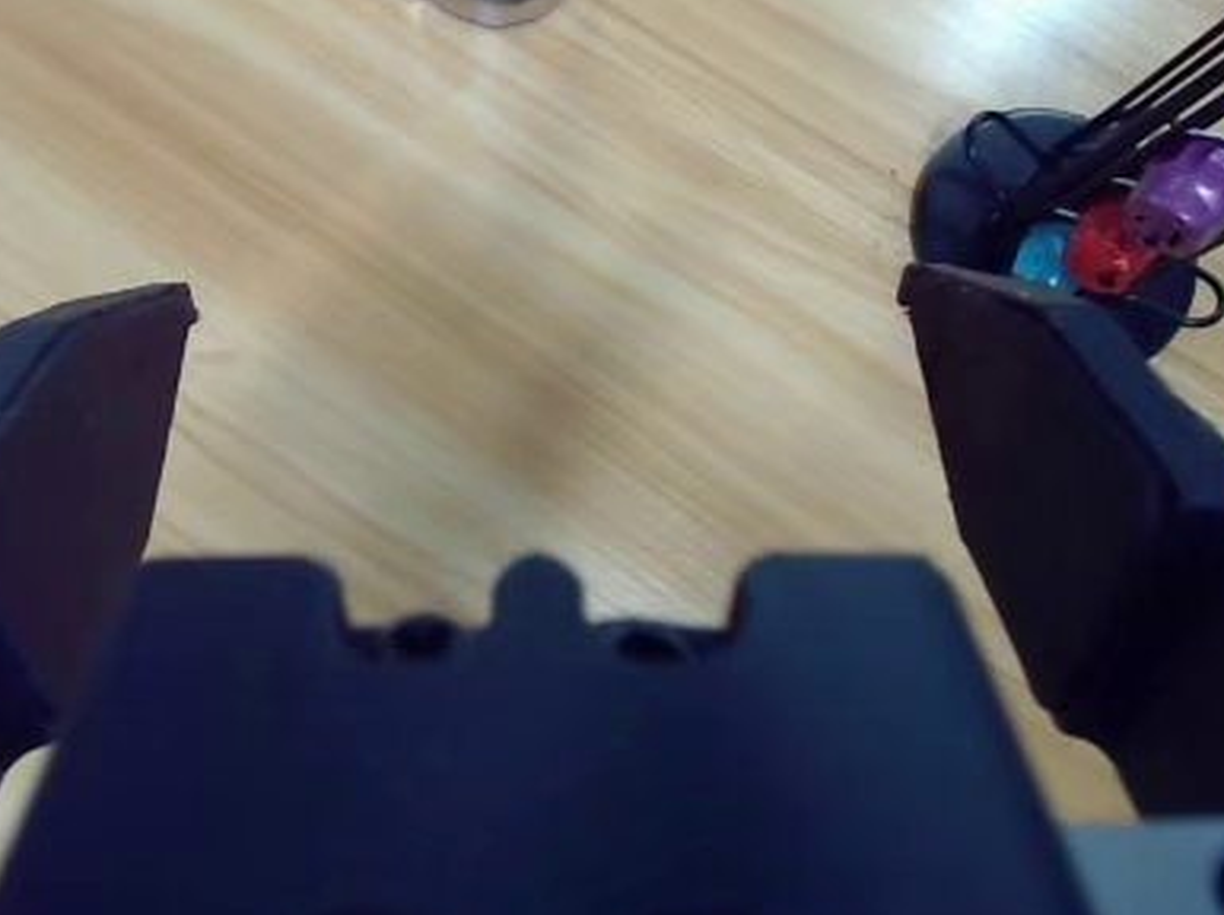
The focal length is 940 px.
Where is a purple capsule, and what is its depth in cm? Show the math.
Pixel: (1203, 182)
Endpoints: (1158, 152), (1223, 234)
Apparent size = sqrt((1223 - 1158)**2 + (234 - 152)**2) = 105 px
Real size ~ 3.0 cm
Distance from the camera = focal length * real size / apparent size = 940 * 3.0 / 105 = 26.9 cm
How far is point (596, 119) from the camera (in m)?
0.375
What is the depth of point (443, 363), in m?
0.343
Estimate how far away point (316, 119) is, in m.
0.365
